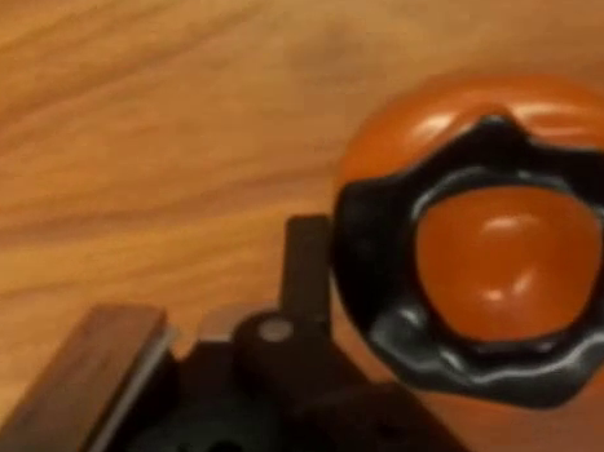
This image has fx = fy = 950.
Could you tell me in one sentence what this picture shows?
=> A shiny, rounded orange object with a wavy black ring on it sits on a brown wooden surface at the right, with parts of a dark gripper at the bottom.
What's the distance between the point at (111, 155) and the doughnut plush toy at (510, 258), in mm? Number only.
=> 102
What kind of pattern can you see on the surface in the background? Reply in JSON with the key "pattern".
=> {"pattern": "wood grain"}
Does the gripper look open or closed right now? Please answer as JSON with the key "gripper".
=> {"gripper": "open"}
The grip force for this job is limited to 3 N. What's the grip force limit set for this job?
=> The grip force limit is 3 N.
